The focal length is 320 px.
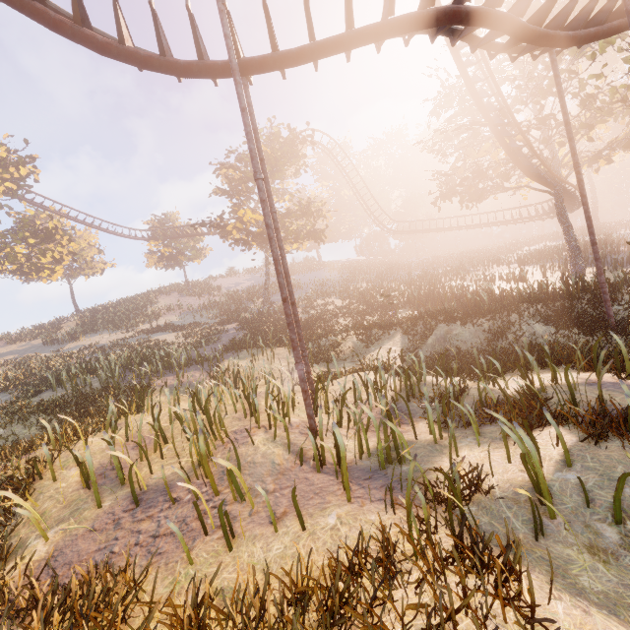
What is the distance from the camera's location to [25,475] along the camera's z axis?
21.9 ft

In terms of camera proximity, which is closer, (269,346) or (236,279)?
(269,346)

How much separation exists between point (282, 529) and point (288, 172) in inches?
1115

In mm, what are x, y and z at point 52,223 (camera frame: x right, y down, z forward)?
(-23215, -8058, 27875)

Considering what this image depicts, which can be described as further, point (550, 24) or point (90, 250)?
point (90, 250)

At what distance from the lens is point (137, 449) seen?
7.60 m

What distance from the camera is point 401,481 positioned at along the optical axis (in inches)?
175

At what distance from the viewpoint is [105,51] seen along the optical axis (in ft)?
23.5

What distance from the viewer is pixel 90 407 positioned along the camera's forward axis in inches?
474

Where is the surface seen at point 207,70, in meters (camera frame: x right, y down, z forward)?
(-2.55, -5.79, 7.46)

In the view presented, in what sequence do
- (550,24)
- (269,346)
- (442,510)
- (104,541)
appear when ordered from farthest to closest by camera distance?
(269,346), (550,24), (104,541), (442,510)

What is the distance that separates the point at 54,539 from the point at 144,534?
1.50 m

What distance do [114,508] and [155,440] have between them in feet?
6.78

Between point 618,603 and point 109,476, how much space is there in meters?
7.72

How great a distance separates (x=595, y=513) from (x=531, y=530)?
729 millimetres

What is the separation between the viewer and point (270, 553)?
387 cm

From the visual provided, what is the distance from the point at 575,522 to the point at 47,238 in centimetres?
3848

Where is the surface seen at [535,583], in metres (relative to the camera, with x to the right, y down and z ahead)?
(1.93, 2.36, 2.77)

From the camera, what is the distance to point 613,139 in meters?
21.5

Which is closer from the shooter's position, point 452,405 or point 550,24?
point 452,405

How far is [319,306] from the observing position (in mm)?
28391

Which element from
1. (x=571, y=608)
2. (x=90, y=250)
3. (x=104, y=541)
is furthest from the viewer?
(x=90, y=250)

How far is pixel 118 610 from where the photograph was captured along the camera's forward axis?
3416 millimetres
